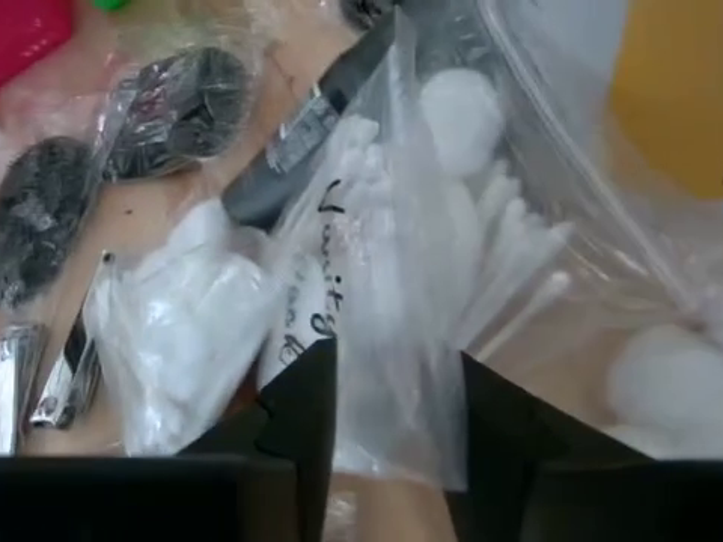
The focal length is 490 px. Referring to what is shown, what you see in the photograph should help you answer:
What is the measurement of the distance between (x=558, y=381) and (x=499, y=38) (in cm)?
9.5

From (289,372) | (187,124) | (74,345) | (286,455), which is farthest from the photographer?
(187,124)

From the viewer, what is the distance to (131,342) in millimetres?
156

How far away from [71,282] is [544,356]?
0.678 ft

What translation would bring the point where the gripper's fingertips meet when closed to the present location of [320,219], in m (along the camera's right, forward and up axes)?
(-0.015, 0.015, 0.032)

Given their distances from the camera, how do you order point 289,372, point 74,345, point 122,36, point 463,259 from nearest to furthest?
1. point 289,372
2. point 463,259
3. point 74,345
4. point 122,36

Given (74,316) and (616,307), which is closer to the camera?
(616,307)

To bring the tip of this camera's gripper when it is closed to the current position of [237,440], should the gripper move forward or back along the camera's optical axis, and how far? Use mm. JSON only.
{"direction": "back", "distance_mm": 49}

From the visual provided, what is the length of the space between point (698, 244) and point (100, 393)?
21.4cm

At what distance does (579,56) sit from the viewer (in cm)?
11.1

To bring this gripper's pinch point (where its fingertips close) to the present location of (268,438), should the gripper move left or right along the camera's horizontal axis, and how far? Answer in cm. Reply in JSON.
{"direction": "left", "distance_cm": 1.6}

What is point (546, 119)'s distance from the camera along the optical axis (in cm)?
12.1

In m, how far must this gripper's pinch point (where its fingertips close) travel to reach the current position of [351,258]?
0.023

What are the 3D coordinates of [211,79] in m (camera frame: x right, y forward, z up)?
(-0.073, 0.233, 0.093)

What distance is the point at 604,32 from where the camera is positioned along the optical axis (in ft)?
0.338

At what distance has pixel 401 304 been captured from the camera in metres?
0.104

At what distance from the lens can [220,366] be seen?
14.2 cm

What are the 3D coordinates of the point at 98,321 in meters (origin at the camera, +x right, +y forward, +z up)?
(-0.097, 0.174, -0.019)

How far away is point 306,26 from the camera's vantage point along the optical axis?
0.237 m

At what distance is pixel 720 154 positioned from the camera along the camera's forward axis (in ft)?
0.380

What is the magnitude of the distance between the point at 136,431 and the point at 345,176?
10.2 cm

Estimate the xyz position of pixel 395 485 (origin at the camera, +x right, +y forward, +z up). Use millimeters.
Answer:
(10, 147, -65)

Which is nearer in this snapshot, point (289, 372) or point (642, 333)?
point (289, 372)

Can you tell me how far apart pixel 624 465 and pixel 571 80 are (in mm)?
97

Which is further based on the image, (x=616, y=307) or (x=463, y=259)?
(x=616, y=307)

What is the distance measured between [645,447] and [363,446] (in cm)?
6.1

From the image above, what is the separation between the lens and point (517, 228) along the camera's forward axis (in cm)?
11.9
